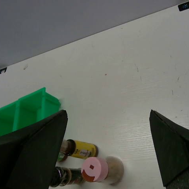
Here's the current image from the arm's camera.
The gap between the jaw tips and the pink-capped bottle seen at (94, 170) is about 20.3 cm.
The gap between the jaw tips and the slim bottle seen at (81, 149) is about 25.6 cm.
